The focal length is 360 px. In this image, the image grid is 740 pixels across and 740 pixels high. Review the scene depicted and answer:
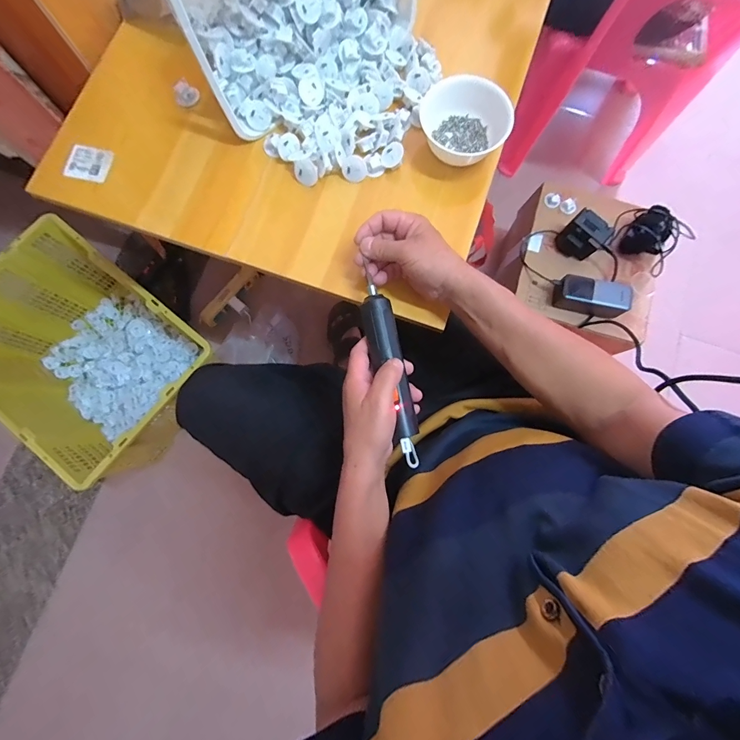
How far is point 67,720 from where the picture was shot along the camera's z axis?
82.7 centimetres

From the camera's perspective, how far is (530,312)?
38.5 centimetres

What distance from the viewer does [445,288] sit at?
40.2 centimetres

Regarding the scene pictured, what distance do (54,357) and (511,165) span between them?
4.401 ft

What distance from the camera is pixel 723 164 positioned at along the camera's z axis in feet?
4.000

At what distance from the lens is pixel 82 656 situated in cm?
86.5

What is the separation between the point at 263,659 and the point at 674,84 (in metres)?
1.644

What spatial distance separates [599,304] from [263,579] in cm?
108.8

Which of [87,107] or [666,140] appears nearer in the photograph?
[87,107]

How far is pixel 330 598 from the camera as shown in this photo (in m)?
0.345

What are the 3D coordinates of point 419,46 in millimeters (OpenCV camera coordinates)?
(70, -458, 507)

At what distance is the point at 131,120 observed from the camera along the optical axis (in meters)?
0.497

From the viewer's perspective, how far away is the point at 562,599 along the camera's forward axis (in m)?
0.208

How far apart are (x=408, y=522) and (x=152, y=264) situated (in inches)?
38.94

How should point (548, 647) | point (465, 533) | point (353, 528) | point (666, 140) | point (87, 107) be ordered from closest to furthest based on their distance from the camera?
1. point (548, 647)
2. point (465, 533)
3. point (353, 528)
4. point (87, 107)
5. point (666, 140)

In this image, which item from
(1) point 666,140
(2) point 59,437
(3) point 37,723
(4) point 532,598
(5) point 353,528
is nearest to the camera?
(4) point 532,598

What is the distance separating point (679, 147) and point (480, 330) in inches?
59.36

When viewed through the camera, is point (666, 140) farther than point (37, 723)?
Yes

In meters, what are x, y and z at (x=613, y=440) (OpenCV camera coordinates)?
(0.240, 0.070, 0.353)

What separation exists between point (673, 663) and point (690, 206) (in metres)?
1.751

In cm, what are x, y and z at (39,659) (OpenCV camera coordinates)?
(-77.3, 67.6, 83.6)

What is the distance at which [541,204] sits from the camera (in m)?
0.791

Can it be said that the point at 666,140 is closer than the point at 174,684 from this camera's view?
No
